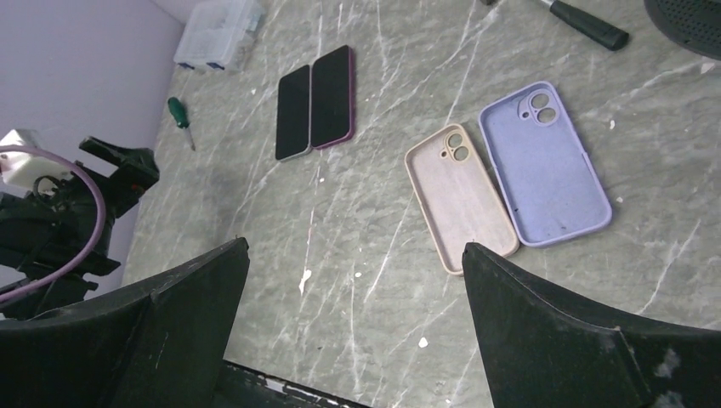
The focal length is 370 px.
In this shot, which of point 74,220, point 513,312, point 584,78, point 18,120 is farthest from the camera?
point 18,120

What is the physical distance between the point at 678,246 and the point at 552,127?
0.449 feet

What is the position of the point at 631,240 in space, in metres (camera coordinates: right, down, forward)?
(0.210, 0.031, 0.290)

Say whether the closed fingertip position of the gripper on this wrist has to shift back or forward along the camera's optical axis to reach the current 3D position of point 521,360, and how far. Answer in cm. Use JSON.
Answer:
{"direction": "back", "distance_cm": 5.8}

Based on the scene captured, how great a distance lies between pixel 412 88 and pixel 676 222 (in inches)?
11.49

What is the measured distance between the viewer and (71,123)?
27.84 inches

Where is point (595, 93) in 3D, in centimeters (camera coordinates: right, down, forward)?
(20.7, -9.8, 33.1)

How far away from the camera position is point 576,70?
0.346 metres

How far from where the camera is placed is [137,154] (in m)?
0.525

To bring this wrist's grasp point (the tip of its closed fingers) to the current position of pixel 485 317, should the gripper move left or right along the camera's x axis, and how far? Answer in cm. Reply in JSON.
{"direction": "right", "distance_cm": 4.4}

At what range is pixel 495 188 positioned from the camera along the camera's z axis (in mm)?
357

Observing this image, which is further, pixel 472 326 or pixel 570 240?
pixel 472 326

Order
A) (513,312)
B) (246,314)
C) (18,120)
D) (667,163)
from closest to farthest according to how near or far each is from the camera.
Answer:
(513,312)
(667,163)
(246,314)
(18,120)

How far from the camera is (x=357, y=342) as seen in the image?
0.406 metres

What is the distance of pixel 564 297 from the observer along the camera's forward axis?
0.288 feet

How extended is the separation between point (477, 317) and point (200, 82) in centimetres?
79.7

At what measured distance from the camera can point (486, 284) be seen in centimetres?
11.8

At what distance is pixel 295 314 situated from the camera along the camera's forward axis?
1.527 ft

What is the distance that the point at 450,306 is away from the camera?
35.8 cm

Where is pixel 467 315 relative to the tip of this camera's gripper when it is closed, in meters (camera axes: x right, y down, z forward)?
(0.100, 0.088, 0.198)

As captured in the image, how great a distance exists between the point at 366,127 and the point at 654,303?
0.342m

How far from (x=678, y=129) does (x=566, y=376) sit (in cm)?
31.7

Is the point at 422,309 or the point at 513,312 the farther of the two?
the point at 422,309

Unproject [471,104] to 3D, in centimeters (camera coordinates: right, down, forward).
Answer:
(11.3, -10.6, 39.9)

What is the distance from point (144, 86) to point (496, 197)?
82.6 cm

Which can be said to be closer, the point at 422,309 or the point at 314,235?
the point at 422,309

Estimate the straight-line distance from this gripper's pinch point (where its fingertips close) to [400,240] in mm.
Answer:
261
